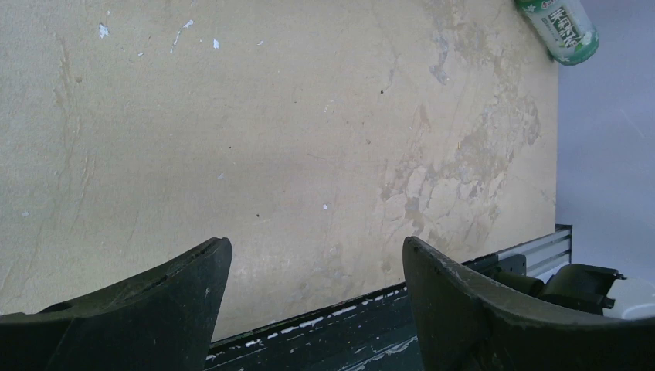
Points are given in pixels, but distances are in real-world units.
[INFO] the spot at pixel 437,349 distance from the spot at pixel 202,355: 8.0 centimeters.
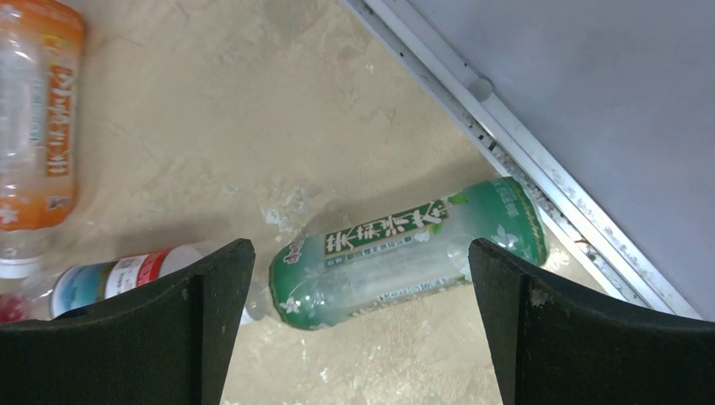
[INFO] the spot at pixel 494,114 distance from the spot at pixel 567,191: 8.3 centimeters.
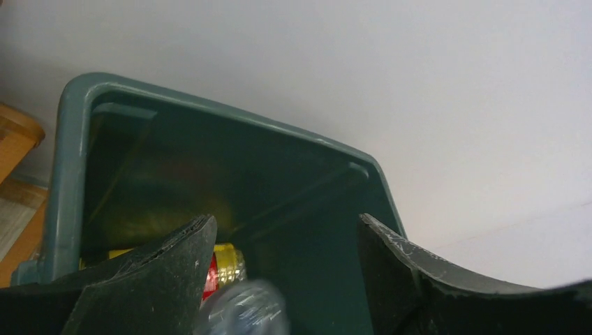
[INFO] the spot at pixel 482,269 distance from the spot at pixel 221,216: 76.5 centimeters.
